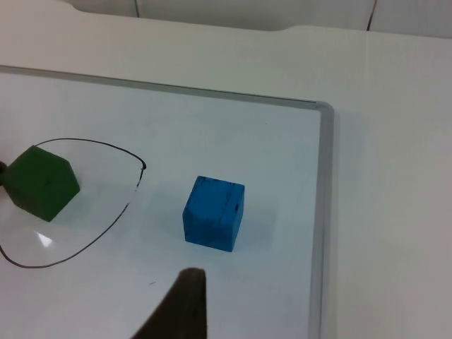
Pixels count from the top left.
grip width for the green cube at 44,181:
6.6 cm
Euclidean distance the green cube at 44,181 to the blue cube at 213,214:
16.8 cm
